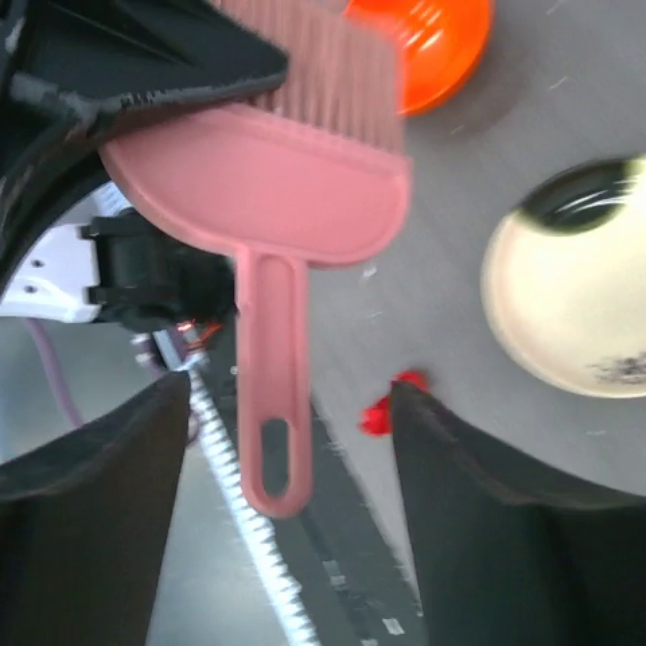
Q1. how far ahead of the gripper tips is the red scrap along its axis
Use m.
A1. 0.115m

Q2. What's the horizontal offset of the red scrap from the tool tip in this view? Use m.
A2. 0.060m to the right

Q3. Is the pink brush positioned less than 0.03m from the arm's fingertips?
A3. no

